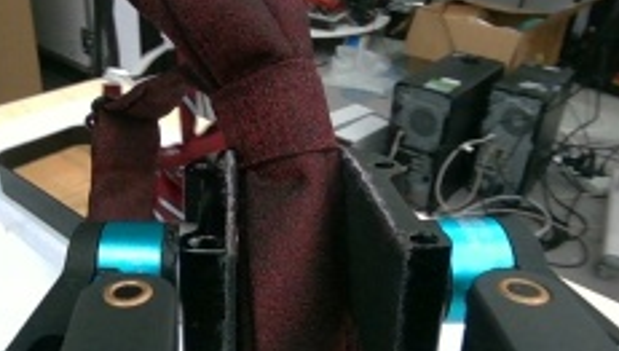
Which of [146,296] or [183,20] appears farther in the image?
[183,20]

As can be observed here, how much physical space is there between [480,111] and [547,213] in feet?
1.113

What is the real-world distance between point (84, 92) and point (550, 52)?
2.398m

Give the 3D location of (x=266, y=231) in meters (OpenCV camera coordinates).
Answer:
(-0.007, 0.009, 0.096)

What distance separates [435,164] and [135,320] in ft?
5.384

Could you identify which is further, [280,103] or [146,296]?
[280,103]

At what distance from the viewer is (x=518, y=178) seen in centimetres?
174.4

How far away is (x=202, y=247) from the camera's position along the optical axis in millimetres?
82

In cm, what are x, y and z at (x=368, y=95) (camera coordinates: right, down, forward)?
(24.0, -34.2, 253.9)

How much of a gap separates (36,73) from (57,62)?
43.6cm

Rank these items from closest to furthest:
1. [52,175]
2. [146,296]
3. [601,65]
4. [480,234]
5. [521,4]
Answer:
1. [146,296]
2. [480,234]
3. [52,175]
4. [601,65]
5. [521,4]

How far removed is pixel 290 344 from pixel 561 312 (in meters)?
0.042

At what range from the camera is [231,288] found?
0.270 feet

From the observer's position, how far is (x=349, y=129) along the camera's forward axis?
5.977 feet

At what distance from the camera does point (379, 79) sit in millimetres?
2714

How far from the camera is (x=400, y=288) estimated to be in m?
0.080

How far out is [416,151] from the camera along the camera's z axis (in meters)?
1.678

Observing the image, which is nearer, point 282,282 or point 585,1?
point 282,282

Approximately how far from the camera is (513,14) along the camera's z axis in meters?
2.653

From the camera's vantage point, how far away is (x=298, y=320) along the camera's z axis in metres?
0.095

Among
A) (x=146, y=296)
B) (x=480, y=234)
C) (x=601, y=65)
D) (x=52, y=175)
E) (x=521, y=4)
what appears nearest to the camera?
(x=146, y=296)

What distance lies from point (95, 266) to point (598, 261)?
165.5 centimetres

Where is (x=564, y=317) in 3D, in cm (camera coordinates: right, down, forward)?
(2.8, 1.6, 6.9)
